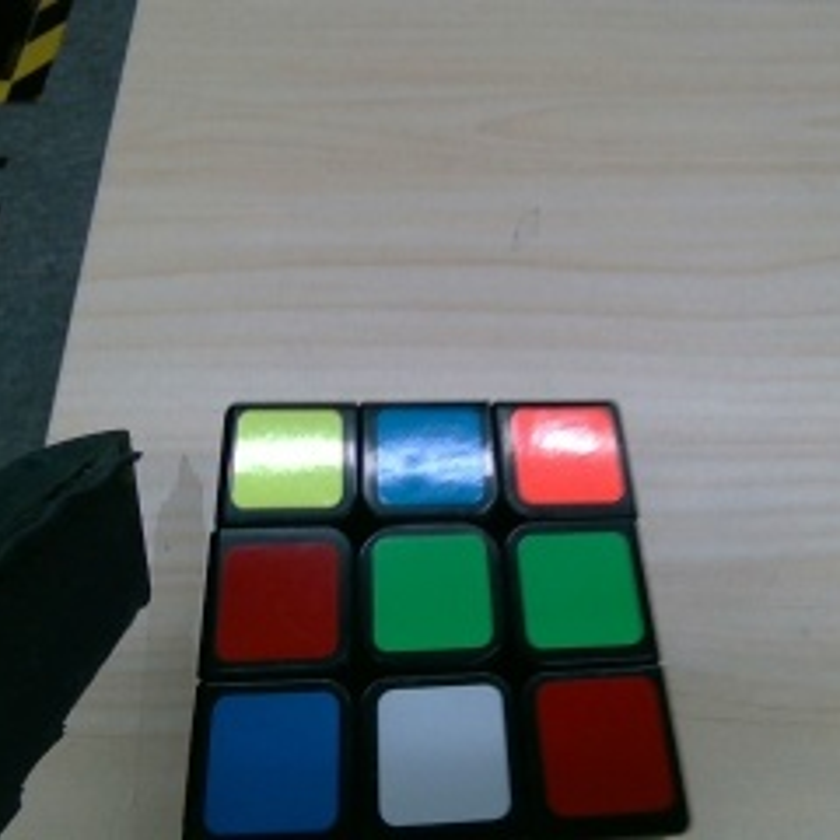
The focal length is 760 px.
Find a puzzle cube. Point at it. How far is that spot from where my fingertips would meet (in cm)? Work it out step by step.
Where the fingertips would meet: at (512, 470), depth ≈ 11.4 cm
Puzzle cube: at (435, 621), depth ≈ 9.3 cm
Ahead = object depth - fingertip depth = 9.3 - 11.4 = -2.1 cm
Right of the fingertips ≈ -1.1 cm
Down from the fingertips ≈ 1.7 cm
Total distance = √(ahead² + right² + down²) = √((-2.1)² + (-1.1)² + 1.7²) = 2.9 cm
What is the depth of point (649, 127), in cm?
22.3
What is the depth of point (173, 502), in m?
0.160
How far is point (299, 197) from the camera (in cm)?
20.3
